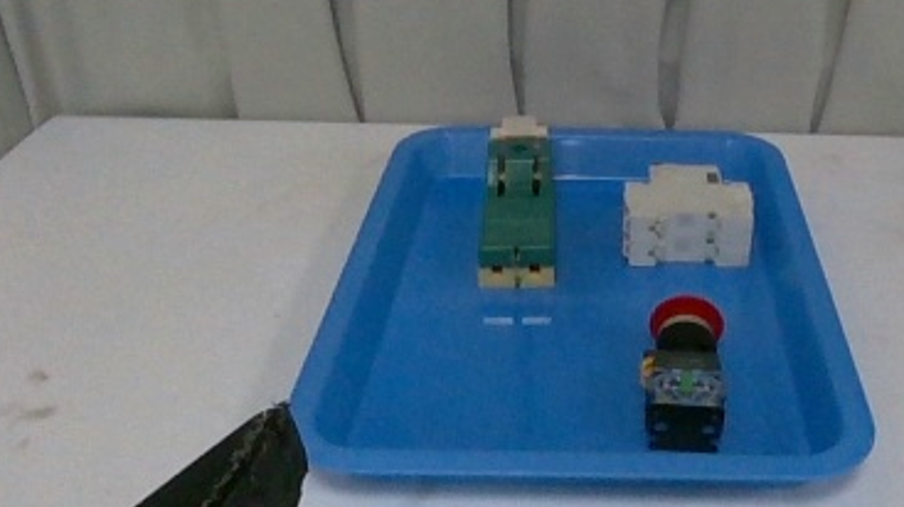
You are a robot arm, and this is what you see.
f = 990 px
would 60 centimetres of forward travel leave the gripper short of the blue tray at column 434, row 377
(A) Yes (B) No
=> (B)
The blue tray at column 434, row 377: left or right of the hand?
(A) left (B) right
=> (A)
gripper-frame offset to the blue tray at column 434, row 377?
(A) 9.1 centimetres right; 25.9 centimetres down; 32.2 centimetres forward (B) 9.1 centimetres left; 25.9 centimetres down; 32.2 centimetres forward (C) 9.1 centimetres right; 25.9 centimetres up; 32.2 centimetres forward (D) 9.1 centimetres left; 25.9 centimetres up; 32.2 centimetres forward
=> (B)
